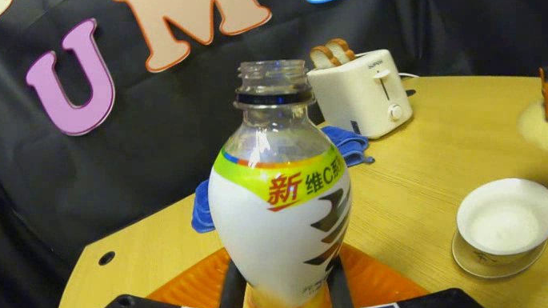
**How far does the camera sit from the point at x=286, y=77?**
I'd estimate 9 centimeters.

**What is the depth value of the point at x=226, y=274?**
It's about 11 centimeters away.

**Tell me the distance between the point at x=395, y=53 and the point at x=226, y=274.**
Roughly 92 centimeters in a straight line.

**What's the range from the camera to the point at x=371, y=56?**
About 43 centimeters from the camera.

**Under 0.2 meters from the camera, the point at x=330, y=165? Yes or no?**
Yes.

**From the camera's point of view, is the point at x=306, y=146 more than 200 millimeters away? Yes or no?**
No.

